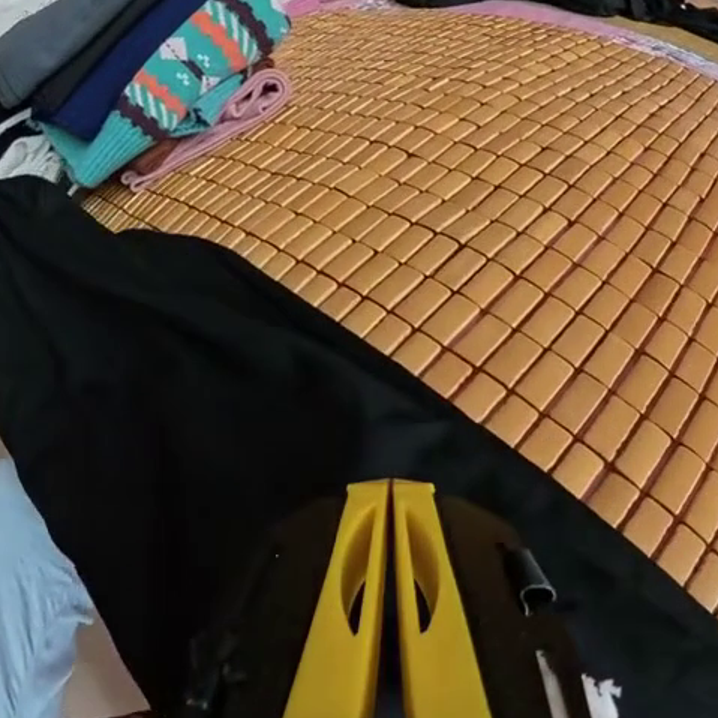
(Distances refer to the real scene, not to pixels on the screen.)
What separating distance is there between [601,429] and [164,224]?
0.51m

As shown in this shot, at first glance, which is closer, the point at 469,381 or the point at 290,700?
the point at 290,700

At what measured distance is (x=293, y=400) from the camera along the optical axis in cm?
27.1

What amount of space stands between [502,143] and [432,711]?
0.48 m

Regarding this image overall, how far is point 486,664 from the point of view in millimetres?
55

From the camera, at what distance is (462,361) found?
0.28m

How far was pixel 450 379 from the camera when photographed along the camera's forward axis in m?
0.27

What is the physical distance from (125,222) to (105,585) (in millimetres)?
480

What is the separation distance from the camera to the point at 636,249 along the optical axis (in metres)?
0.31

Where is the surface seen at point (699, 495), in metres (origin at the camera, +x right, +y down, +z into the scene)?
(0.206, 0.068, 0.192)

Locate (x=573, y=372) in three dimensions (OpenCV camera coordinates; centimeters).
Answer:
(14.1, 0.3, 25.9)

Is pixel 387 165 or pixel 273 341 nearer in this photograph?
pixel 273 341

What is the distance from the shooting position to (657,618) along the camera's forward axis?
5.77 inches

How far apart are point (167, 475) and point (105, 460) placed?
61mm

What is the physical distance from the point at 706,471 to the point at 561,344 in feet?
0.42

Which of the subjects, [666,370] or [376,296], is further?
[376,296]

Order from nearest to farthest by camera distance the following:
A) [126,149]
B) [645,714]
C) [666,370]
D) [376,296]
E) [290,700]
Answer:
[290,700]
[645,714]
[666,370]
[376,296]
[126,149]

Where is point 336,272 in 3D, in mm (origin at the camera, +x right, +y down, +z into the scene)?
(-19, -72, 353)

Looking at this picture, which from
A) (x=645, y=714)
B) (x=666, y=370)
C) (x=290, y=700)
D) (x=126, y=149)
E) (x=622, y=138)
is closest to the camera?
(x=290, y=700)

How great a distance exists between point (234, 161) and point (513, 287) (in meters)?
0.41

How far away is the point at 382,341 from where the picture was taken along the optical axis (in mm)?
302

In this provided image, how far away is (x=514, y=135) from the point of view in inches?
16.41

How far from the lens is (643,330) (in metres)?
0.27
